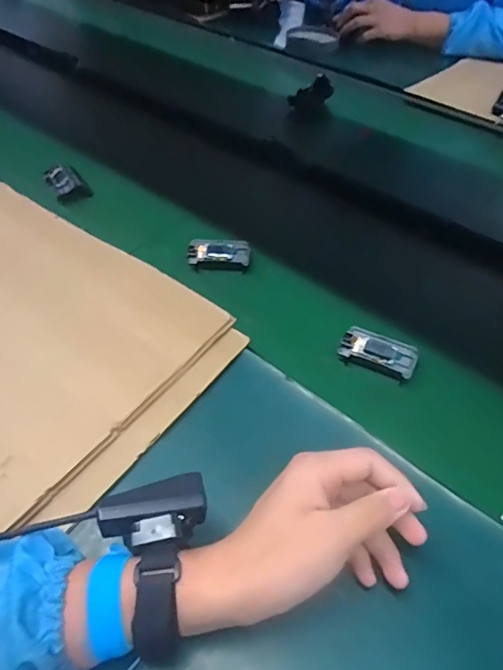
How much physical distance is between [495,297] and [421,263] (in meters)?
0.114

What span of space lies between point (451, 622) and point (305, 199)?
570 millimetres

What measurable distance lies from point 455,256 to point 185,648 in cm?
60.9

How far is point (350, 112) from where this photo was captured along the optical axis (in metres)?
0.864

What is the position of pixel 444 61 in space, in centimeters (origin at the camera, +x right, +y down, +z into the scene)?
(41.1, -58.0, 104.1)

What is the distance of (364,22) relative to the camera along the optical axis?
1029 millimetres

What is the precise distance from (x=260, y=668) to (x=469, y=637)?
14.1 centimetres

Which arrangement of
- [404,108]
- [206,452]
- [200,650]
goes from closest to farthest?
1. [200,650]
2. [206,452]
3. [404,108]

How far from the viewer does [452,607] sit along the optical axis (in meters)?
0.339

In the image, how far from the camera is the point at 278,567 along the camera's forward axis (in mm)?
293

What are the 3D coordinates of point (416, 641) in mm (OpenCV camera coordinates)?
(110, 205, 327)

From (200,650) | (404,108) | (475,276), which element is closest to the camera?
(200,650)

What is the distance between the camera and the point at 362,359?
475 millimetres

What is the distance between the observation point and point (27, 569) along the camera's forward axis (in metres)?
0.292

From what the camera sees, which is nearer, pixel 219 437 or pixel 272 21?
pixel 219 437

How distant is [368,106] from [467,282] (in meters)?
0.370

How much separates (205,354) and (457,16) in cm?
97.3

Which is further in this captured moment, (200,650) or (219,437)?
(219,437)

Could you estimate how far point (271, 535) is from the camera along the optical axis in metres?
0.298

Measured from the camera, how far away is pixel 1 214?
0.633 meters

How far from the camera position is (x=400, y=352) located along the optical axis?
1.534 ft

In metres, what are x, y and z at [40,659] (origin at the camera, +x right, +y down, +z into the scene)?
(-0.114, 0.175, 0.265)

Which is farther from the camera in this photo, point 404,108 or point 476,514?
point 404,108
